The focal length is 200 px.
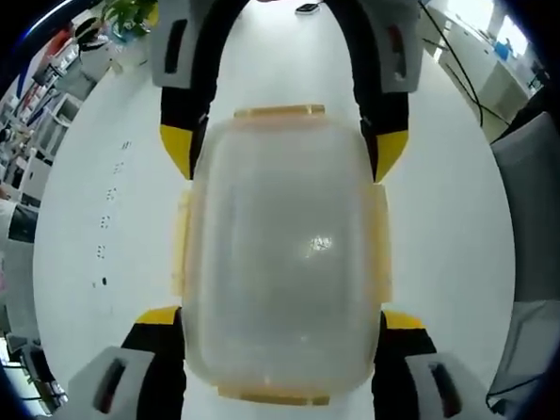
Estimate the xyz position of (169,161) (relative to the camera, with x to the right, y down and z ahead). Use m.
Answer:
(-0.135, -0.061, 0.214)

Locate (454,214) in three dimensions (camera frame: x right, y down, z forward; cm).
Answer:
(19.1, 0.2, 15.7)

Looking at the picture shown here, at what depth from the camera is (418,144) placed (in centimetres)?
18.5

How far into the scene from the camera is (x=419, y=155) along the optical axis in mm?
181

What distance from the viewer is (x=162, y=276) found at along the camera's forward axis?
17.3 centimetres

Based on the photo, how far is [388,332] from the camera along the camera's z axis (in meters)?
0.07

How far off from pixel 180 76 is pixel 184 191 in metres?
0.15

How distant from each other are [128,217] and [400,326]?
0.941ft

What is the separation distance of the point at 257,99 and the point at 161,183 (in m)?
0.16

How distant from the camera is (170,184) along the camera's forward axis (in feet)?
0.67

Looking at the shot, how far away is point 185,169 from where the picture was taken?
11.3cm

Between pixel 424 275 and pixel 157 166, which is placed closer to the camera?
pixel 424 275

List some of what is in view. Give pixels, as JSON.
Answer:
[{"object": "white worktop", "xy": [99, 202]}, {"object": "clear plastic food container", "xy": [281, 259]}]

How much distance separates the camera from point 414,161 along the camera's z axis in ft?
0.59

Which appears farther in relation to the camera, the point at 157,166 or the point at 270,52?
the point at 270,52

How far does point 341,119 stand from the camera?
204 millimetres

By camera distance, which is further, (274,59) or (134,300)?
(274,59)

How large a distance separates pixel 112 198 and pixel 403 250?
0.37 meters
